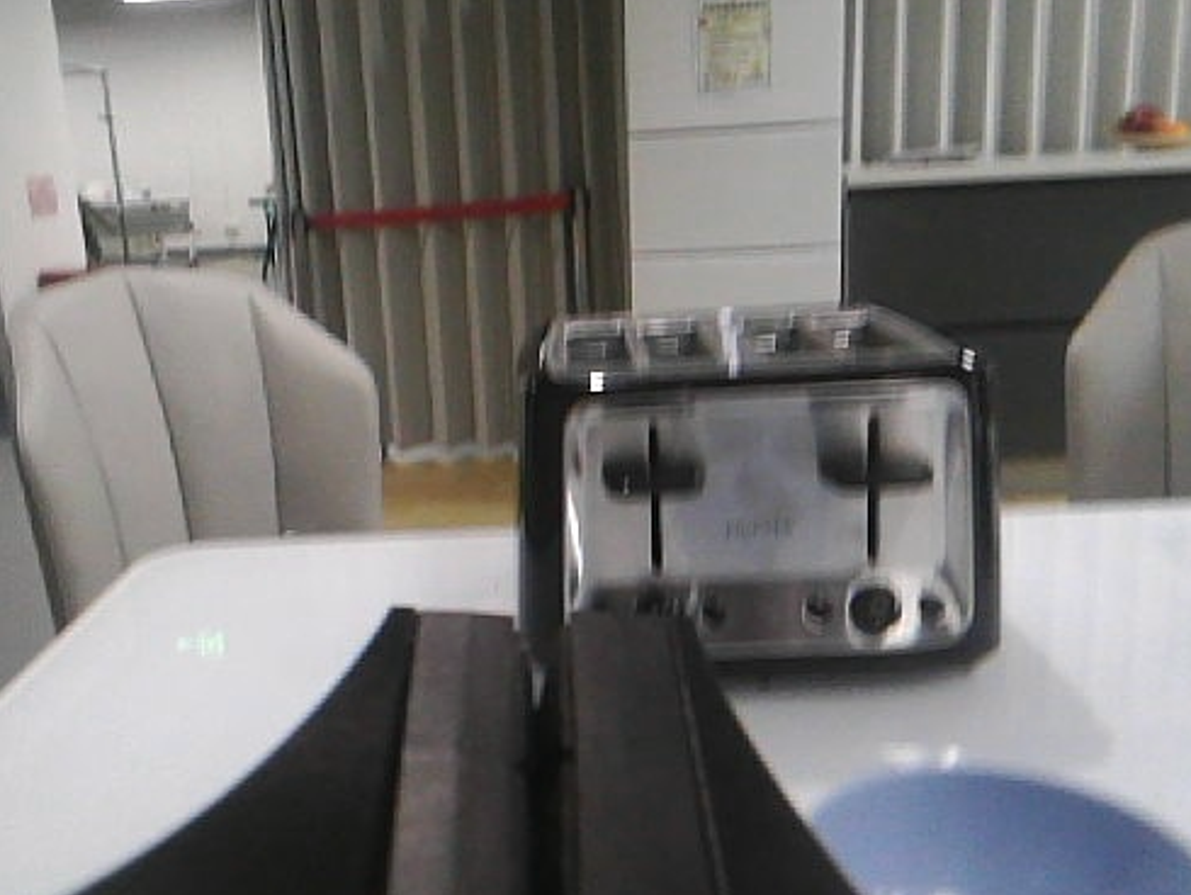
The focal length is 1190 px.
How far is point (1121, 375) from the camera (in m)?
1.626
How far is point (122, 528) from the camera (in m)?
1.544
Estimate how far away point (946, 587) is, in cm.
63.7
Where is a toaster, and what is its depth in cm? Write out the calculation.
Pixel: (769, 475)
Edges: (521, 486), (995, 486)
Size in the image = 995 − 521 = 474 px
True size ≈ 25.0 cm
Depth = focal length × true size / size in the image = 1190 × 25.0 / 474 = 62.8 cm
